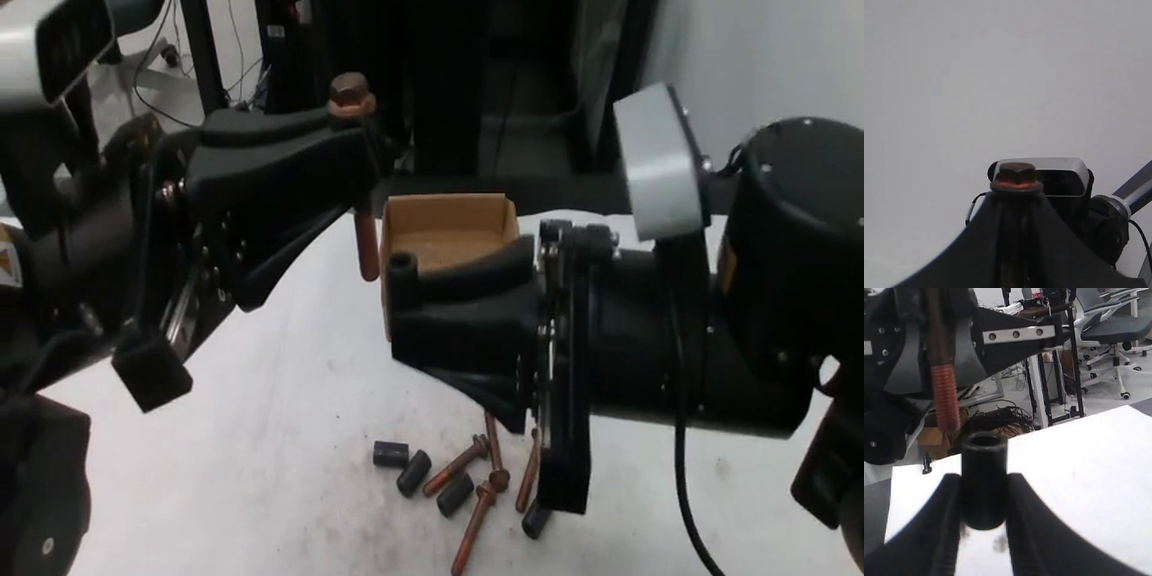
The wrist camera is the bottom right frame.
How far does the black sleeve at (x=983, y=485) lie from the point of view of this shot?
About 11.1 cm.
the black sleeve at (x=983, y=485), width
About 1.7 cm.
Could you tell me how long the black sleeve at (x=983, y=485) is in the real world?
About 3.7 cm.
